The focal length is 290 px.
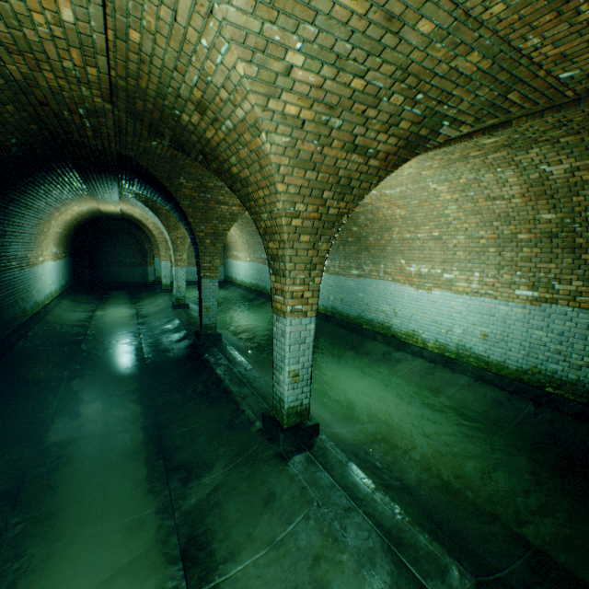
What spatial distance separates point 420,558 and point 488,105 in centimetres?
443

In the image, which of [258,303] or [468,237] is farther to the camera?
[258,303]

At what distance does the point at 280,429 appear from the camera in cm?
409

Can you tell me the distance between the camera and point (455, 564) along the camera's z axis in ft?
8.56

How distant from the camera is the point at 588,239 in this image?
4.83 metres

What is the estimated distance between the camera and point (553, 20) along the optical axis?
209cm

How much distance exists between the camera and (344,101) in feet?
8.66

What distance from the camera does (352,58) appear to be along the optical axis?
90.2 inches

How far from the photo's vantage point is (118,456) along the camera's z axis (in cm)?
447

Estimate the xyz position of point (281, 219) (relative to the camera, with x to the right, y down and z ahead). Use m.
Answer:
(-0.16, -0.88, 3.45)

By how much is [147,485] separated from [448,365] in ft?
21.7

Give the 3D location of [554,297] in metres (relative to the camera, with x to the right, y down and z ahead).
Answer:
(4.77, 0.06, 5.40)

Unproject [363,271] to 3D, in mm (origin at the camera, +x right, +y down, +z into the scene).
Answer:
(2282, -741, 9672)

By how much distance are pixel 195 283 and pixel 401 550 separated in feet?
72.4

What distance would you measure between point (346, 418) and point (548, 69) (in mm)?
5307

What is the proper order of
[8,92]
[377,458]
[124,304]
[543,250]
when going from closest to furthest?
[8,92] < [377,458] < [543,250] < [124,304]

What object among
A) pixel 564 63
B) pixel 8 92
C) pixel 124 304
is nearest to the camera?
pixel 564 63

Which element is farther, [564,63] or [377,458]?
[377,458]

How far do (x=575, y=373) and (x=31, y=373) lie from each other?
36.4 ft

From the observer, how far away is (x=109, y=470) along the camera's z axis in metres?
4.18

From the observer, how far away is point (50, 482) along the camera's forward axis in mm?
3934

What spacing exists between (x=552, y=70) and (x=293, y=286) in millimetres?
3226
